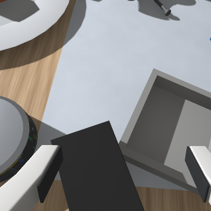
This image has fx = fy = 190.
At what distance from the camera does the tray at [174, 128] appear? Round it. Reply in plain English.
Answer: Around 23 cm.
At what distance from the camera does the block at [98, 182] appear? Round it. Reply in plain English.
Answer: Around 14 cm.
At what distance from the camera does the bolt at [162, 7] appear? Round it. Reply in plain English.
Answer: Around 31 cm.
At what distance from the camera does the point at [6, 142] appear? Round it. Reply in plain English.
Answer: Around 19 cm.
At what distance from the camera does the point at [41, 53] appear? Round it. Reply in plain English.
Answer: Around 28 cm.
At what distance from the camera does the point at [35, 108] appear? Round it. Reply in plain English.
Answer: Around 24 cm.
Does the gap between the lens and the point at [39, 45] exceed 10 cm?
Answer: yes
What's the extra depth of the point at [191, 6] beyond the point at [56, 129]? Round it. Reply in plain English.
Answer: It's 10 cm deeper.
